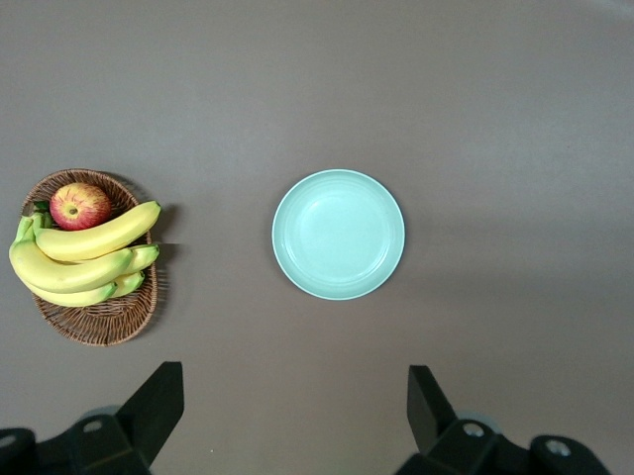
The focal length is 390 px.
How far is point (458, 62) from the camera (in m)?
0.56
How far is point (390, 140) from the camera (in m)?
0.58
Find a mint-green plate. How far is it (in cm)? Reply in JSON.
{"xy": [338, 222], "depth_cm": 59.4}
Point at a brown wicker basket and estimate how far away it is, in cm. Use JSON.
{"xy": [106, 324], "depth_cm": 62.6}
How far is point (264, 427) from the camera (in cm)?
66.0
